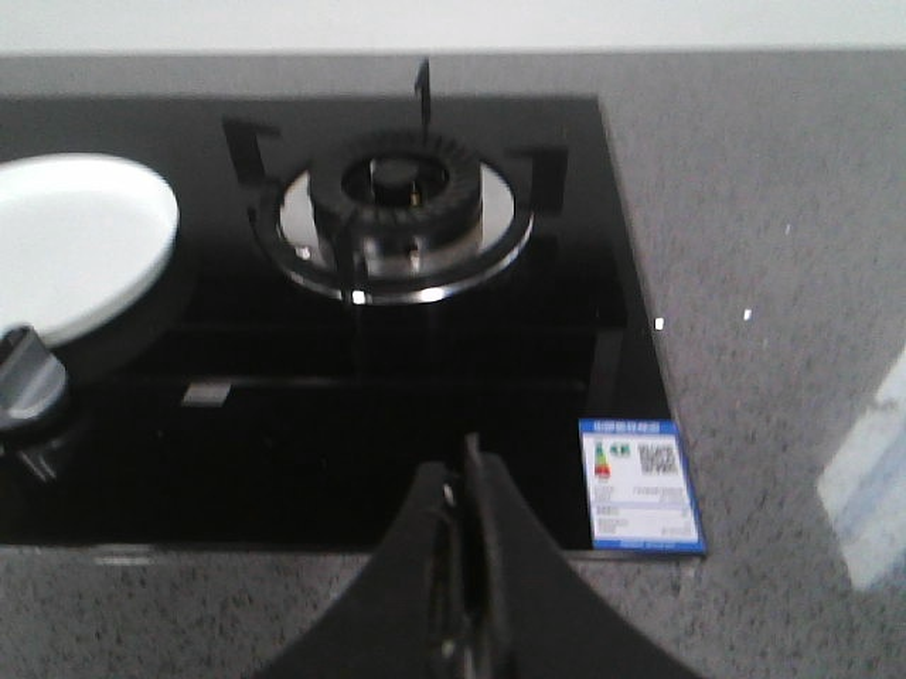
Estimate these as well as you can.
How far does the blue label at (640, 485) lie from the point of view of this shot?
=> About 31 centimeters
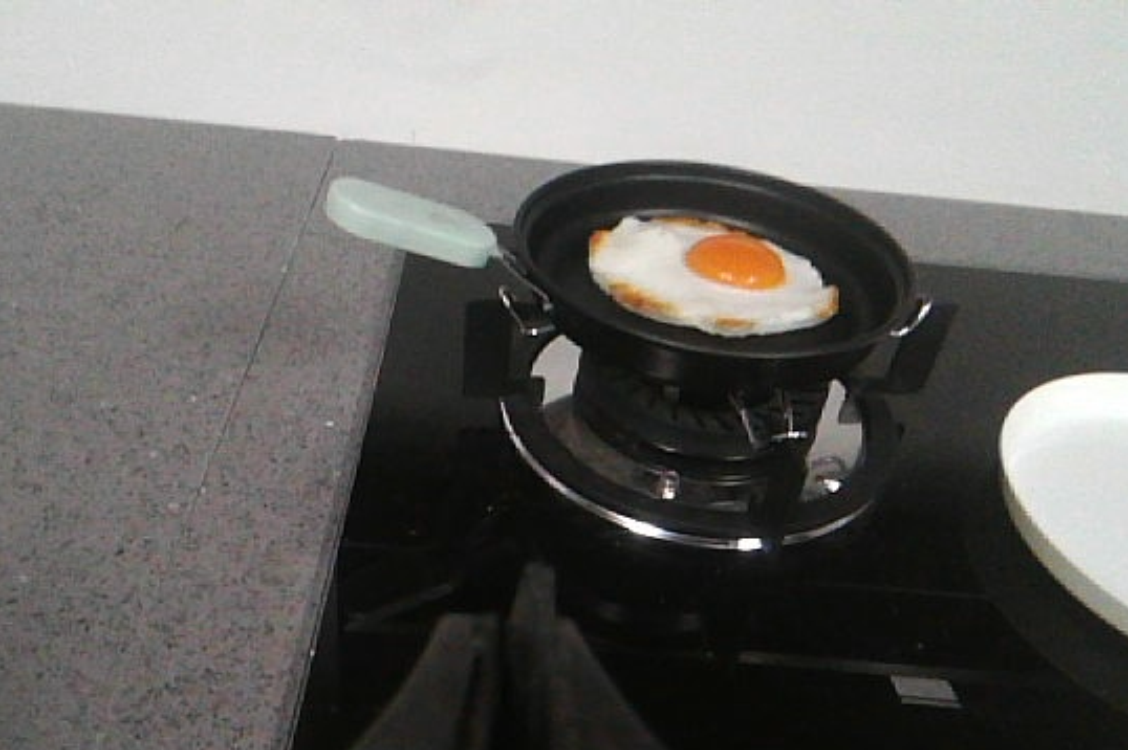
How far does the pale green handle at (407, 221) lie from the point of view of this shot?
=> About 37 centimeters
